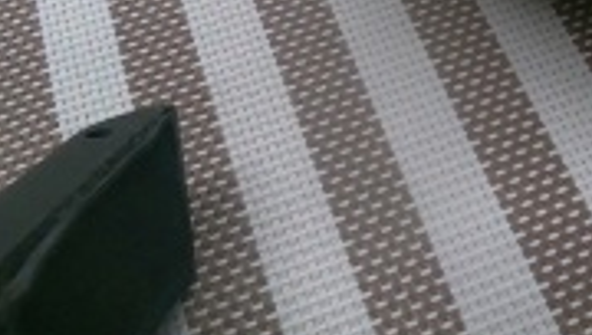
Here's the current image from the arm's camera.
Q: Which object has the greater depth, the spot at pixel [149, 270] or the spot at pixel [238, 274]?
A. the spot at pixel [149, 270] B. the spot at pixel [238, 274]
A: B
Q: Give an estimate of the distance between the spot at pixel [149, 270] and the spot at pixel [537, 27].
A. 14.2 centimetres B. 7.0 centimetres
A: B
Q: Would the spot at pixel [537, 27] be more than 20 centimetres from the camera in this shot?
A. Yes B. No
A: B
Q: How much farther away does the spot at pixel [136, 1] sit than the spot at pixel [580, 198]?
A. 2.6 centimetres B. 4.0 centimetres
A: A
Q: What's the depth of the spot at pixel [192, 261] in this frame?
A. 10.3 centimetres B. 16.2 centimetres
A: A
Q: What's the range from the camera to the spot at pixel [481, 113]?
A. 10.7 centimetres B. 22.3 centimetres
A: A
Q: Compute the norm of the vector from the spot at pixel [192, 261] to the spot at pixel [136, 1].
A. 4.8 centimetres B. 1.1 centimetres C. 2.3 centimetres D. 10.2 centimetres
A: A
